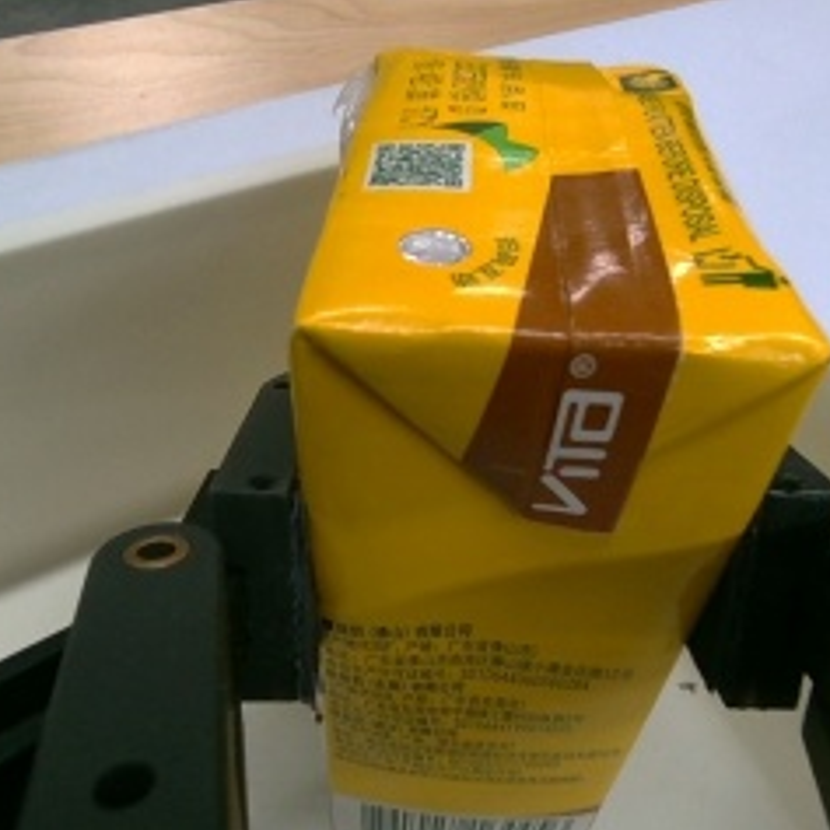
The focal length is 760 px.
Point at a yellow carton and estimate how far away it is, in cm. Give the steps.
Position in the image: (562, 355)
Endpoints: (304, 445), (787, 438)
Size in pixels = √((787 - 304)² + (445 - 438)²) = 483 px
Actual size ≈ 4.2 cm
Distance from the camera = focal length · actual size / size in pixels = 760 · 4.2 / 483 = 6.6 cm
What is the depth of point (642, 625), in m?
0.081
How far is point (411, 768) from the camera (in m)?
0.097
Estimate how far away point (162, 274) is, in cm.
11.4
